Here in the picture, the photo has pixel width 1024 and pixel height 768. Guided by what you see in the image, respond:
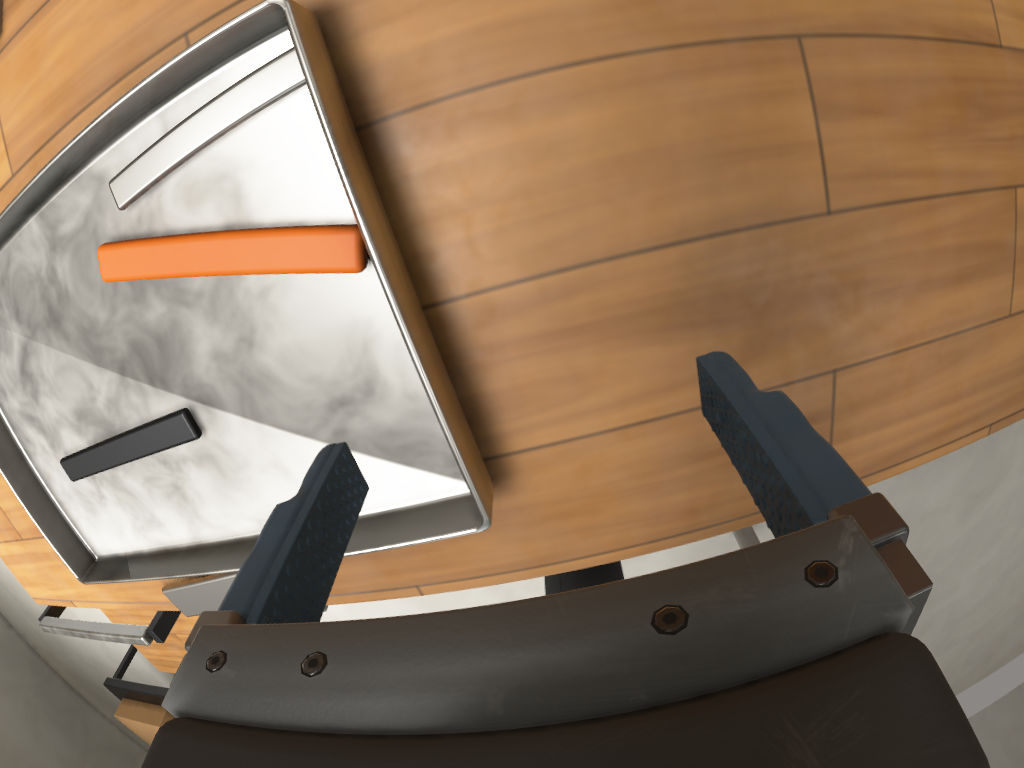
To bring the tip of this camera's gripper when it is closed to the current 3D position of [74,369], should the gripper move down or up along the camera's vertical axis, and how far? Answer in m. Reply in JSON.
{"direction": "up", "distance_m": 0.026}

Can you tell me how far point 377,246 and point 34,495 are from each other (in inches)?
20.51

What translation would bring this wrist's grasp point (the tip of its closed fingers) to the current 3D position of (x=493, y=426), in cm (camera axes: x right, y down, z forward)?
(-1.6, 1.6, 20.1)

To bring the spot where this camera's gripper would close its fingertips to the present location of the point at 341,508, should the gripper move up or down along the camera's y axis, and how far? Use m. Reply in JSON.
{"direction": "down", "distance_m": 0.023}

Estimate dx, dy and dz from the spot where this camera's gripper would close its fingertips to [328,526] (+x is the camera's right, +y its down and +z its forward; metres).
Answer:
(-0.054, 0.026, -0.022)

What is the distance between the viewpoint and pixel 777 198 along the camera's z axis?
280 millimetres

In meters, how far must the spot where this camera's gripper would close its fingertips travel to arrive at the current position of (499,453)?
0.215

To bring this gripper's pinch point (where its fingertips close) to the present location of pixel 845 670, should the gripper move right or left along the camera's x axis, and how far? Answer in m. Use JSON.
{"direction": "right", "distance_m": 0.033}

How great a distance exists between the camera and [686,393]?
342 mm

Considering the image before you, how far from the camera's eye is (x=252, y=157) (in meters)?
0.267

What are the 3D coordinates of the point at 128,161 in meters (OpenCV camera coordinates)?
(-0.270, -0.157, 0.261)

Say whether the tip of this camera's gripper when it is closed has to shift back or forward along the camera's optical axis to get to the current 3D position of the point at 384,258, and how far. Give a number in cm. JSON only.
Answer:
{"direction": "forward", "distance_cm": 11.1}

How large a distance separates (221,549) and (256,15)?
0.428 meters

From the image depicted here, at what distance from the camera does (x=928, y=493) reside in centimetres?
149.0

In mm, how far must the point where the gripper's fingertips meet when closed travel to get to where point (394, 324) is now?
188

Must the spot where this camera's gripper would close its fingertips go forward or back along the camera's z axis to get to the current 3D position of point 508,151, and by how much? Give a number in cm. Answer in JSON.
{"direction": "forward", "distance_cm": 12.0}

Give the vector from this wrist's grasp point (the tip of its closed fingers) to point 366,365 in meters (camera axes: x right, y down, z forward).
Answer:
(-0.100, -0.026, 0.176)

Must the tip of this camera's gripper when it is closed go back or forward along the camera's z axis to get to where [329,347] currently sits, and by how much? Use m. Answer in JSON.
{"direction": "forward", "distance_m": 0.171}

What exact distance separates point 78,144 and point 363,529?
35.5 cm

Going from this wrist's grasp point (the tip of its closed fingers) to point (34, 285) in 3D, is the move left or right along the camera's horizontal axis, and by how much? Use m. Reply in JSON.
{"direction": "left", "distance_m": 0.420}
